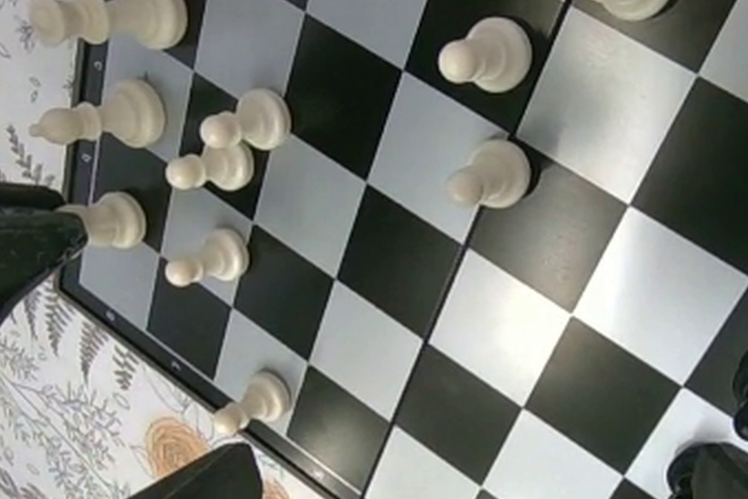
Prompt: Suppose the white pawn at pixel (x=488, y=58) gets nudged to the left in the picture; would it end up more centred? Return JSON.
Response: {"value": "yes"}

Prompt: Which direction, right or left, would a camera pan that heads toward the board at pixel (x=504, y=372)? Return JSON.
Response: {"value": "right"}

